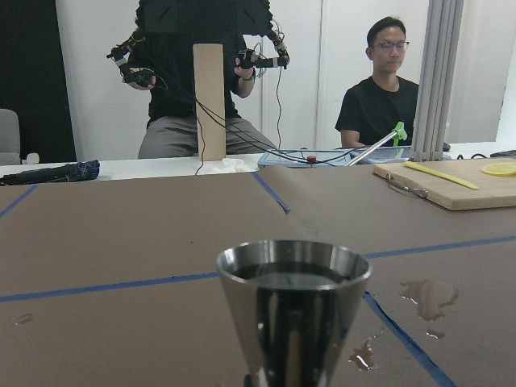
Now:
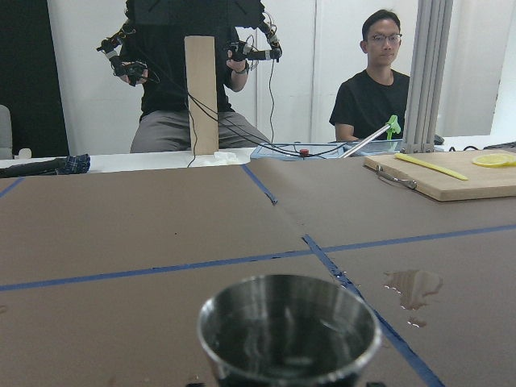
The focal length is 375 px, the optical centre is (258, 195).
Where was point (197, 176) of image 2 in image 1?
[209, 184]
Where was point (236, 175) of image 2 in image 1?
[247, 183]
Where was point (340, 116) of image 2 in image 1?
[346, 122]
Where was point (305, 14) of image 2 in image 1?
[311, 20]
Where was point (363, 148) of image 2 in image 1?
[370, 155]
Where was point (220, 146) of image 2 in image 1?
[227, 152]
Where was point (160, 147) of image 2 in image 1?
[167, 153]
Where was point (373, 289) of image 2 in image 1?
[390, 300]
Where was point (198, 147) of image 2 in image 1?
[206, 153]
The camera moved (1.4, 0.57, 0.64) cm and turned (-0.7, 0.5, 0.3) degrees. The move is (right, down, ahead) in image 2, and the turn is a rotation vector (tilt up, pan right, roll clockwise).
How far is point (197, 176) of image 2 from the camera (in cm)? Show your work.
Same point in image 1: (209, 184)
Lens distortion: small
Corrected for the turn = (209, 184) rotated by (0.7, -0.5, -0.3) degrees = (206, 180)
Shift in x = 206 - 197 = 9 px, too small to triangulate
Estimated depth ≈ 67.9 cm
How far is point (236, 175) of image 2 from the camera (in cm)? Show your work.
Same point in image 1: (247, 183)
Lens distortion: small
Corrected for the turn = (247, 183) rotated by (0.7, -0.5, -0.3) degrees = (244, 178)
Shift in x = 244 - 236 = 8 px, too small to triangulate
Estimated depth ≈ 68.6 cm
